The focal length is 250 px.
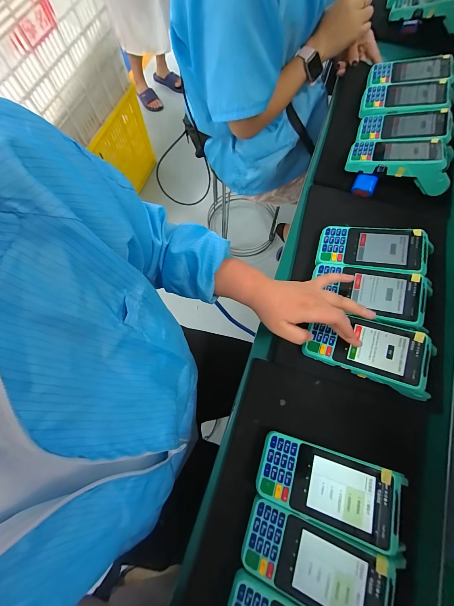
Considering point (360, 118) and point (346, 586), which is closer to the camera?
point (346, 586)

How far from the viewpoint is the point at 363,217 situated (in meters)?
0.495

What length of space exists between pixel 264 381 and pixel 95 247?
283 millimetres

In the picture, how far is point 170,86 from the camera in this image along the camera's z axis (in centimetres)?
176.4

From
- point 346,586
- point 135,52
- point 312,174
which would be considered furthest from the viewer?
point 135,52

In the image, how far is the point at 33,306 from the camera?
6.11 inches

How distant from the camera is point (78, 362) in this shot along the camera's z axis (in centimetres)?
17.7

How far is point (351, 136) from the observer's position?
1.692 ft

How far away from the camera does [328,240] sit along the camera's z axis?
416 millimetres

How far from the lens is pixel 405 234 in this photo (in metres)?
0.383

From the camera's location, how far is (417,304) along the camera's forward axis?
1.112ft

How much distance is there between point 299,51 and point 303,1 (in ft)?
0.226

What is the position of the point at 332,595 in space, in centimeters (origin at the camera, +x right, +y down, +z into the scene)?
(10.8, 29.7, 25.6)

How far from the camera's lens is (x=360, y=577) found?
0.258 m

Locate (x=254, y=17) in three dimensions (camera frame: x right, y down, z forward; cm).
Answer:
(4.3, -44.8, 39.5)

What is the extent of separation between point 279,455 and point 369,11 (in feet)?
2.686

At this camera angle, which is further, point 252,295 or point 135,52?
point 135,52

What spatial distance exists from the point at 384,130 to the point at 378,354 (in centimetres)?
44.5

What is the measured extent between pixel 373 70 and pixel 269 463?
30.72 inches

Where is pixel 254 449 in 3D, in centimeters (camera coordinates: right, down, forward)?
(3.8, 20.0, 34.3)

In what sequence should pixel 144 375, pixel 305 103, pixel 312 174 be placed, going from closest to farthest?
pixel 144 375
pixel 312 174
pixel 305 103

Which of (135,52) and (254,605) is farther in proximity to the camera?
(135,52)

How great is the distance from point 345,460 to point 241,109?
591mm
